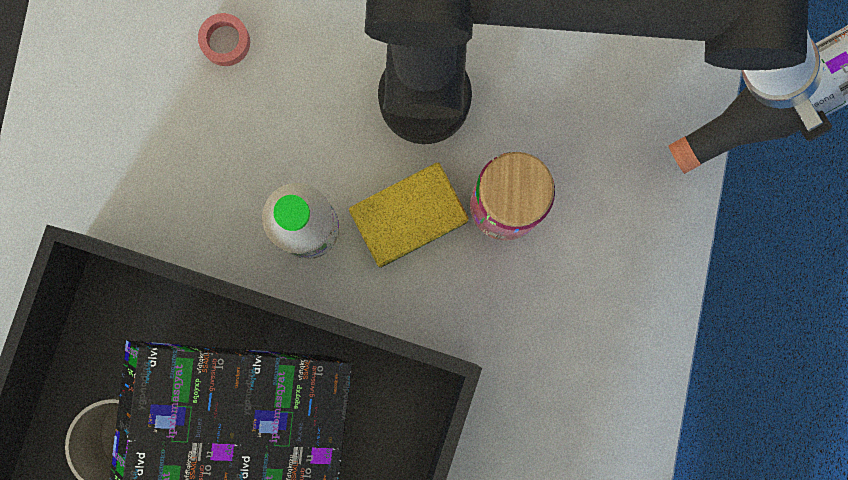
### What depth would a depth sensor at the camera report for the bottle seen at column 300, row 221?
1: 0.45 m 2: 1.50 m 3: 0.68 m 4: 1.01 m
4

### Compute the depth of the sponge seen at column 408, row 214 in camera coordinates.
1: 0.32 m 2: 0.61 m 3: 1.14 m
3

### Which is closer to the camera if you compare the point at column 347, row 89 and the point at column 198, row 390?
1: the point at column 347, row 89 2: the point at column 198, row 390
2

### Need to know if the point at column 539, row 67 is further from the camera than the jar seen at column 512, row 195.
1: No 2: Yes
2

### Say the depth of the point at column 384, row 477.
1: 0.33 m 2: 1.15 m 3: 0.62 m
2

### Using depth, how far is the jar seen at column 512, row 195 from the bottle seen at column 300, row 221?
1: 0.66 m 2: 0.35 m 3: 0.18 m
3

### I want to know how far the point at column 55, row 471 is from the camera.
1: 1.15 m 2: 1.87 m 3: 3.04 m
1

